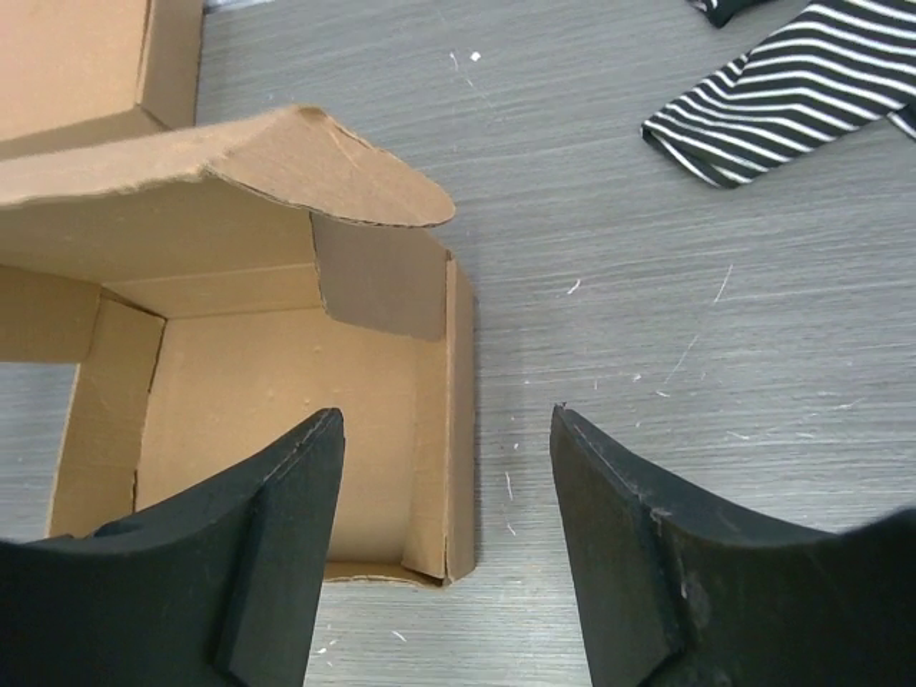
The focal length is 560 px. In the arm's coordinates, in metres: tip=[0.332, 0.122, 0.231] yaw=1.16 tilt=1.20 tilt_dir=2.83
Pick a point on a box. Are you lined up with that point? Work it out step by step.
Box: at (239, 278)
Spot straight below the gripper: (528, 482)
Gap right in the picture: about -0.166 m
Gap up in the picture: about 0.121 m
Picture right, in the arm's axes = (cos(yaw), sin(yaw)) = (cos(1.16), sin(1.16)) = (0.399, 0.917)
Picture up, in the arm's axes = (-sin(yaw), cos(yaw)) = (-0.917, 0.399)
Move = gap right * picture right + gap up * picture up = -0.166 * (0.399, 0.917) + 0.121 * (-0.917, 0.399) = (-0.177, -0.104) m
Target = tip + move = (0.332, 0.122) + (-0.177, -0.104) = (0.155, 0.018) m
Length of the move = sqrt((-0.177)^2 + (-0.104)^2) = 0.205 m
Lined up (within 0.02 m)? 0.205 >= 0.02, so no
